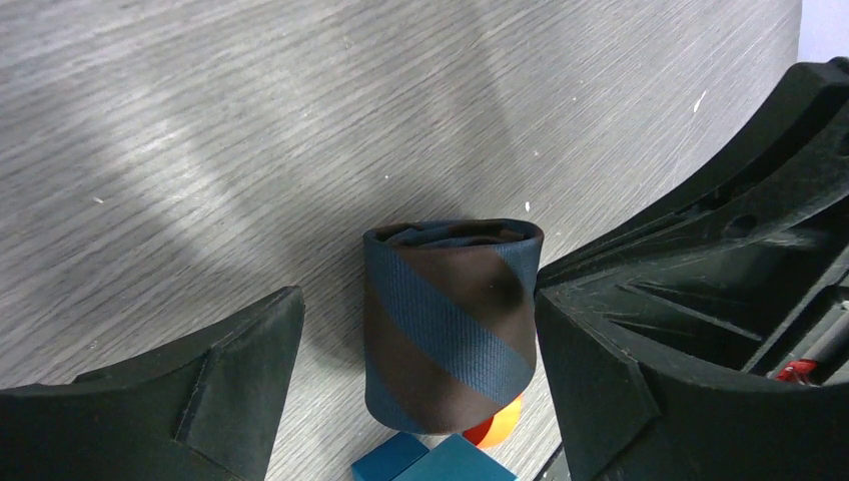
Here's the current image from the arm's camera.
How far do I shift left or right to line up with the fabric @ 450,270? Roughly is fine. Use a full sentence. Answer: The horizontal offset in the image from the tool tip to the fabric @ 450,270 is 0.01 m right.
